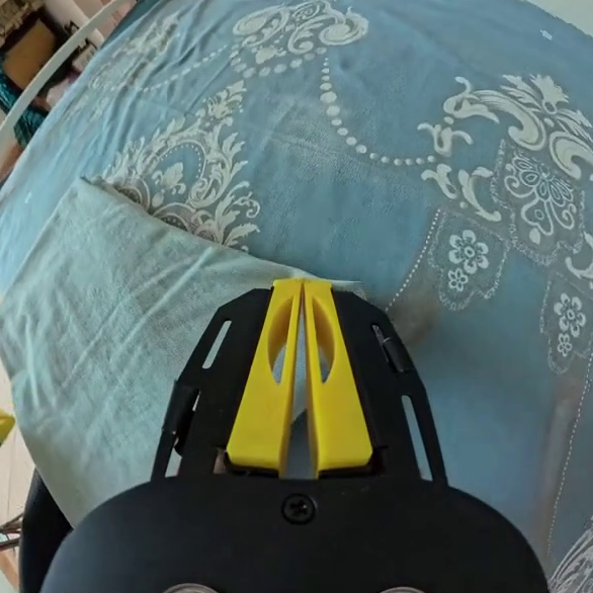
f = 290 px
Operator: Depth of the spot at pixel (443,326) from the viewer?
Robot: Approx. 21.7 cm
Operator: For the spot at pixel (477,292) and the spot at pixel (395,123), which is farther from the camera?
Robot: The spot at pixel (395,123)
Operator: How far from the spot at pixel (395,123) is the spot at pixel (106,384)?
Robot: Approx. 42.0 cm
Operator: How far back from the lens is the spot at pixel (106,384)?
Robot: Approx. 26.3 cm
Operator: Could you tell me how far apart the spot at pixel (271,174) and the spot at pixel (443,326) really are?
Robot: Approx. 22.4 cm
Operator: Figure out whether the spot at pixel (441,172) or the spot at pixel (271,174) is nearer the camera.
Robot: The spot at pixel (441,172)
